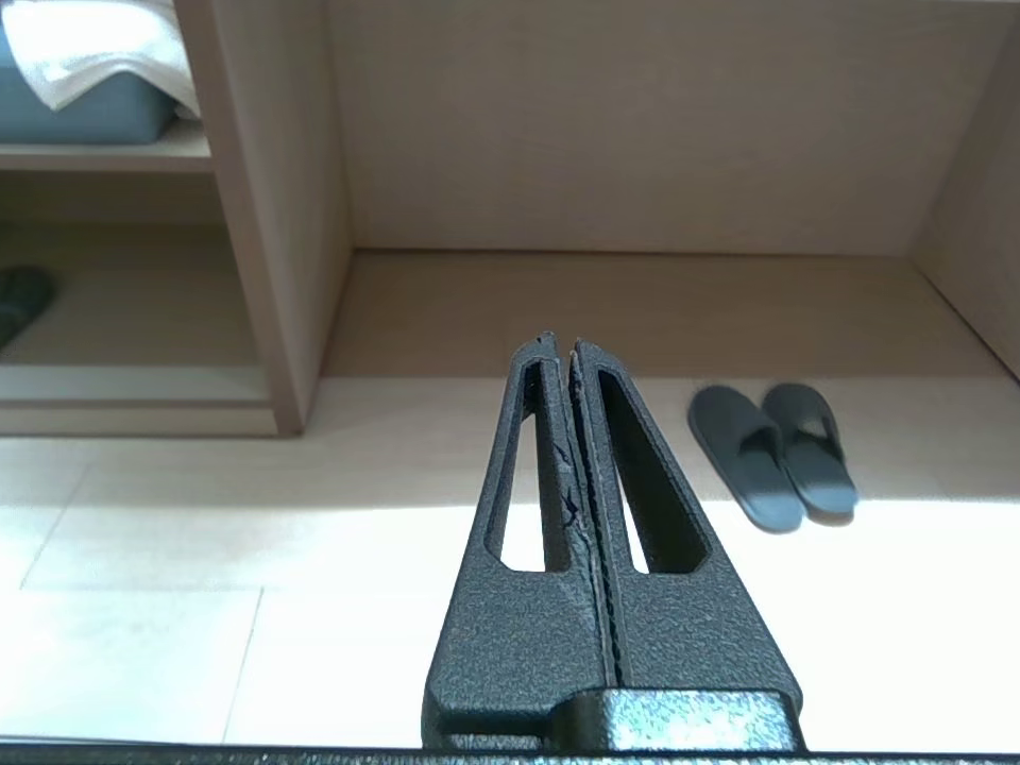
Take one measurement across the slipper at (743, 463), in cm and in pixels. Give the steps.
Physical span ~ 10.4 cm
Endpoints: (722, 477), (781, 438)
Span in pixels = sqrt((781 - 722)**2 + (477 - 438)**2) = 71 px
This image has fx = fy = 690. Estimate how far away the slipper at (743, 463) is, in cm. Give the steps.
Depth = focal length * physical span / span in pixels = 690 * 10.4 / 71 = 101.1 cm
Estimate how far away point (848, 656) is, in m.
0.780
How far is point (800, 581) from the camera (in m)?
0.853
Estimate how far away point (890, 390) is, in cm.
112.4
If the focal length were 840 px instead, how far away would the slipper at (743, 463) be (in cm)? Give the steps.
Depth = focal length * physical span / span in pixels = 840 * 10.4 / 71 = 123.0 cm
